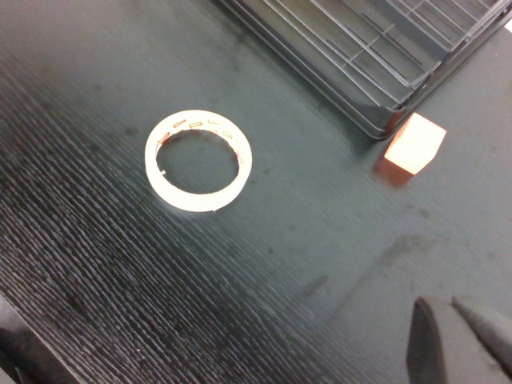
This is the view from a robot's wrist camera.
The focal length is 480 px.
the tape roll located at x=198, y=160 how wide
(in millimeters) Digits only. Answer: 94
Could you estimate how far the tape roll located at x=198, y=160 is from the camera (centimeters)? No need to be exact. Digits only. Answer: 45
